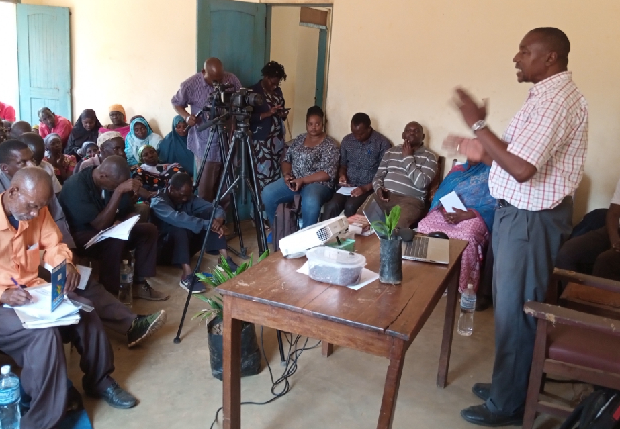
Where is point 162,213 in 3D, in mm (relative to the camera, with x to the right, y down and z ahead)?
(-970, -5, 3390)

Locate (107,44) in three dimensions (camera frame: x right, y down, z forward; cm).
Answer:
(-227, -191, 575)

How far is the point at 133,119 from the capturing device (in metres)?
5.13

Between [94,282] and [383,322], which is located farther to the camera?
[94,282]

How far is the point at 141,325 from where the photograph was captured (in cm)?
263

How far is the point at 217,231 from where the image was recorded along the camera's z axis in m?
3.50

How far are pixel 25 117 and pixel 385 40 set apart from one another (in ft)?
15.3

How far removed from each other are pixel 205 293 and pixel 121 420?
4.39ft

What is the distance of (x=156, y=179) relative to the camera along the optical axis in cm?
407

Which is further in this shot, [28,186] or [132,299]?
[132,299]

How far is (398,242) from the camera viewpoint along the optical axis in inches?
65.2

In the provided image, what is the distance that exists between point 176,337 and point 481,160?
183cm

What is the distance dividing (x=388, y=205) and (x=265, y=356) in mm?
1765

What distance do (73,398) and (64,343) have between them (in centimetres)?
23

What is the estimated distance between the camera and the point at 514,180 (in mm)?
1946

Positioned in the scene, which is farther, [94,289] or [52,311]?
[94,289]

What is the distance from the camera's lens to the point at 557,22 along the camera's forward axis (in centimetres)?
360

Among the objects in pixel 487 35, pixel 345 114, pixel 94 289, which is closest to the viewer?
pixel 94 289

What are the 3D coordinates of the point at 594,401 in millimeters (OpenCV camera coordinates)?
(953, 628, 1736)

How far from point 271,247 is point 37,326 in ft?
8.59

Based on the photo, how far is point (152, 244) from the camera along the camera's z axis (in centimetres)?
322

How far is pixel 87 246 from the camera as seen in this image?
273cm

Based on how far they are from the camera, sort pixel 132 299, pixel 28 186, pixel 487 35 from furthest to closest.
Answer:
pixel 487 35
pixel 132 299
pixel 28 186
